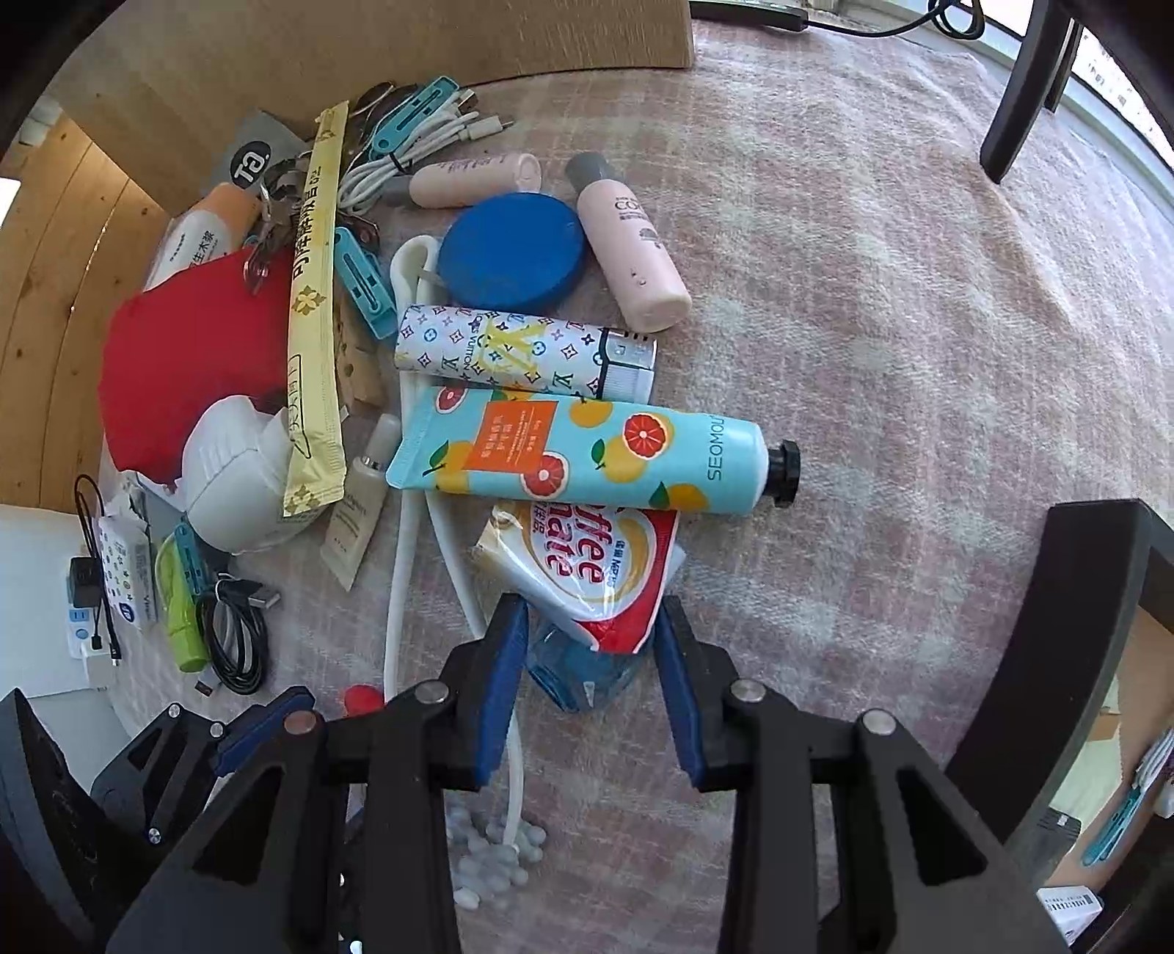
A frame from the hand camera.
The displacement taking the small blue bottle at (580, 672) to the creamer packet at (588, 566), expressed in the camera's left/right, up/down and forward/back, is 0.2 cm to the right, 3.0 cm up and 0.0 cm forward.
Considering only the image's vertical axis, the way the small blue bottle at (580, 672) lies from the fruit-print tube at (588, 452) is down.
